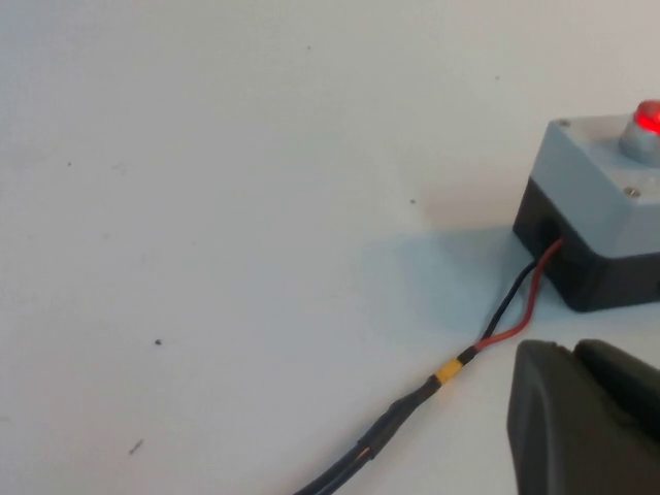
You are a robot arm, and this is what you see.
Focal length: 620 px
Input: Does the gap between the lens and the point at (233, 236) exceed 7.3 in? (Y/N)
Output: Y
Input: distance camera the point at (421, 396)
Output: ~10.5 in
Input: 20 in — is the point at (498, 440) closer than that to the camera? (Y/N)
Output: Y
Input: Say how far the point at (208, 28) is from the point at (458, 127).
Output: ~9.7 in
